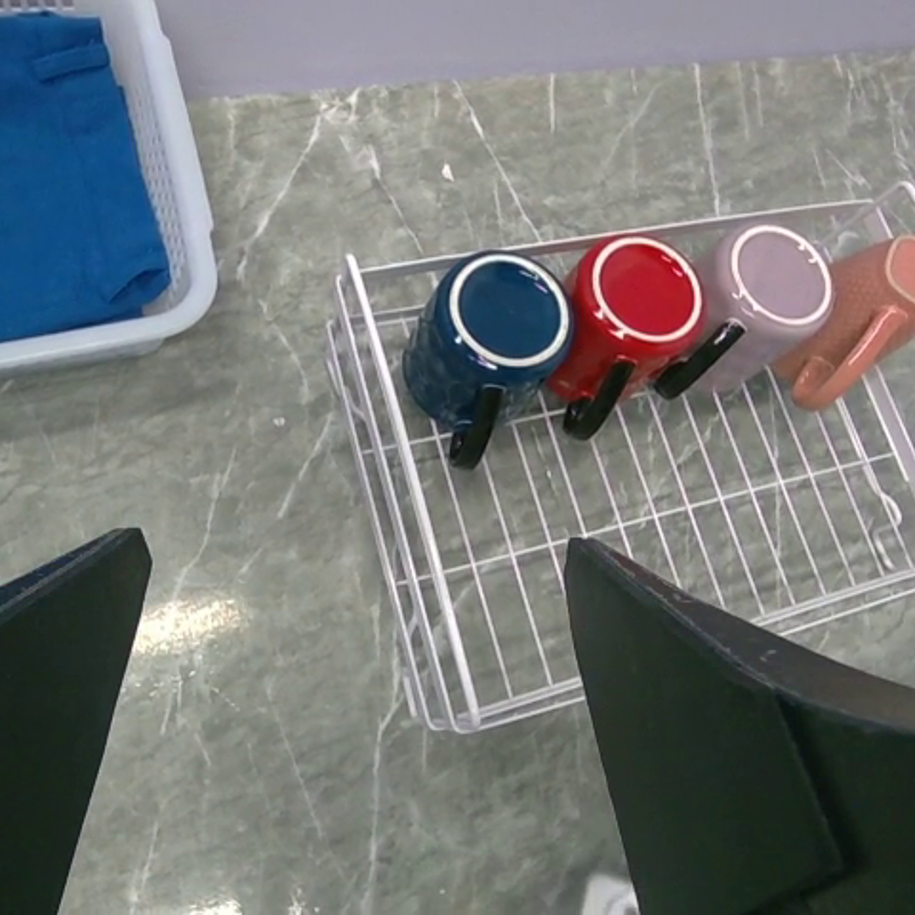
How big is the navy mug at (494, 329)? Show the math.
Physical size ≈ 11.4 cm
Edge pixels: (429, 414), (542, 268)
Size in pixels = √((542 - 429)² + (414 - 268)²) = 185 px
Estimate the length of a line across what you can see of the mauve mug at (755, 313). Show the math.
Physical size ≈ 10.8 cm
Edge pixels: (727, 390), (786, 229)
Size in pixels = √((786 - 727)² + (390 - 229)²) = 171 px
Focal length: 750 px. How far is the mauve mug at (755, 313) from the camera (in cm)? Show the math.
Depth = focal length · physical size / size in pixels = 750 · 10.8 / 171 = 47.4 cm
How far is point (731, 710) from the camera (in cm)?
7.9
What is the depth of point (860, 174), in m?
0.686
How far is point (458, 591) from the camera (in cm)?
50.3
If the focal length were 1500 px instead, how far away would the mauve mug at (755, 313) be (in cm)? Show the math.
Depth = focal length · physical size / size in pixels = 1500 · 10.8 / 171 = 94.7 cm
